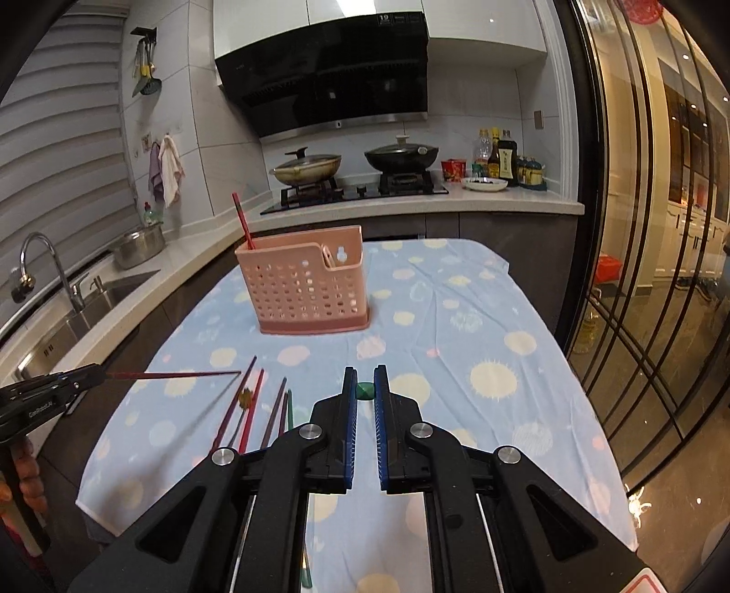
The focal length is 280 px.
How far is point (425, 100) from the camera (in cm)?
105.8
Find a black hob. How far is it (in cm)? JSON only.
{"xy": [404, 184], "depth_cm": 110.7}
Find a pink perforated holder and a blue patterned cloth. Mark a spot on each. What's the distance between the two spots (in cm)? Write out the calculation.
Pink perforated holder: at (297, 295), depth ≈ 40.4 cm
Blue patterned cloth: at (460, 340), depth ≈ 38.2 cm
Difference in the image plane ≈ 24.1 cm
Depth difference = 40.4 - 38.2 = 2.2 cm
Straight-line distance = √(difference in the image plane² + depth difference²) = √(24.1² + 2.2²) = 24.2 cm
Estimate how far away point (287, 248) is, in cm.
36.2
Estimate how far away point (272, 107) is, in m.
1.09
